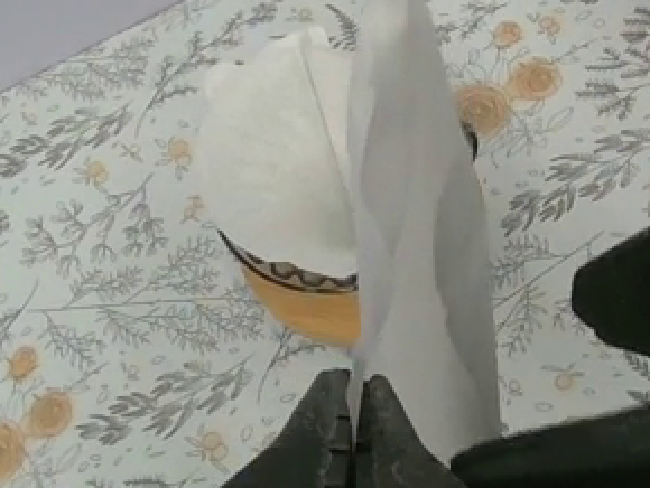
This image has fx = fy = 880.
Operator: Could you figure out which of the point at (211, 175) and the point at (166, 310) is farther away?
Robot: The point at (166, 310).
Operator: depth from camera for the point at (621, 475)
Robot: 0.078 m.
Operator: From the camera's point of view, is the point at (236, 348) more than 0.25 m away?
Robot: Yes.
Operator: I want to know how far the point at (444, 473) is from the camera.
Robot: 0.094 m.
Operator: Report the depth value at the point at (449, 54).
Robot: 0.560 m.
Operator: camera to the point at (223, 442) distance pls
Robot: 0.500 m.
